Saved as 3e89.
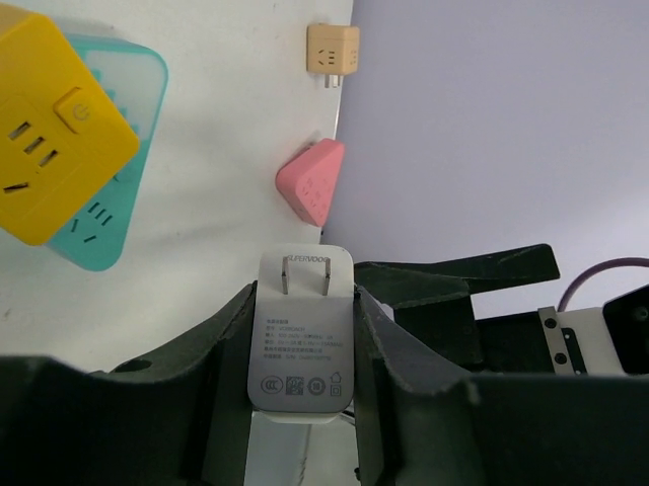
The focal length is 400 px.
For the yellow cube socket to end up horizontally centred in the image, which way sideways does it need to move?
Right
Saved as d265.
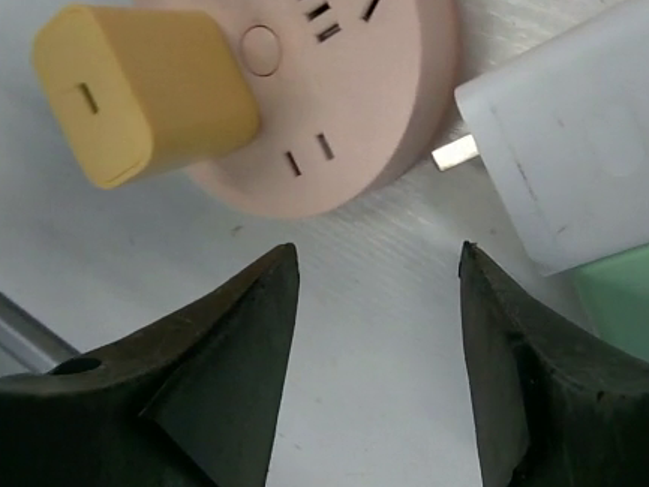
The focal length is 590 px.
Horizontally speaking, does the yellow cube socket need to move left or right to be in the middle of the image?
Right
